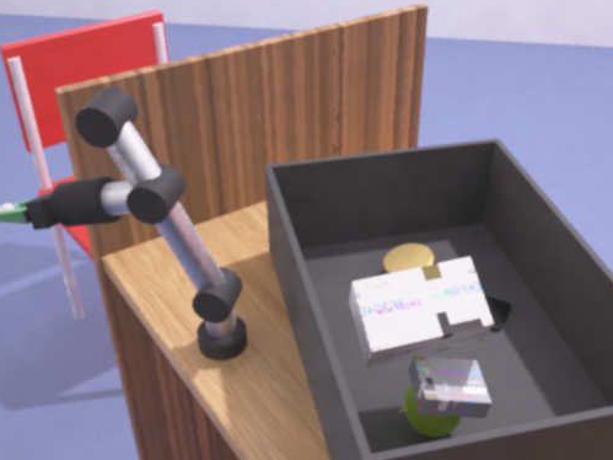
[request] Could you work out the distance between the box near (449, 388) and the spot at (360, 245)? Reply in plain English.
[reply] As the crow flies, the box near (449, 388) to the spot at (360, 245) is 0.46 meters.
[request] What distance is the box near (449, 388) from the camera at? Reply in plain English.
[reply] In this image, the depth of the box near (449, 388) is roughly 0.92 meters.
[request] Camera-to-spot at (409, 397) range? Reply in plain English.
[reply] From the viewpoint of this photo, the spot at (409, 397) is 0.97 meters away.
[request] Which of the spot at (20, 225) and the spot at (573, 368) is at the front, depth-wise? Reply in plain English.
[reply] Looking at the spot at (20, 225) and the spot at (573, 368), the camera sits closer to the spot at (573, 368).
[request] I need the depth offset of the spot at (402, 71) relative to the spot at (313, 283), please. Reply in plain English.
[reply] The additional distance from the camera to the spot at (402, 71), beyond the spot at (313, 283), is 0.24 meters.
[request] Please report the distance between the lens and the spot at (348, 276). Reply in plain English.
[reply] The z-distance from the camera to the spot at (348, 276) is 1.27 meters.
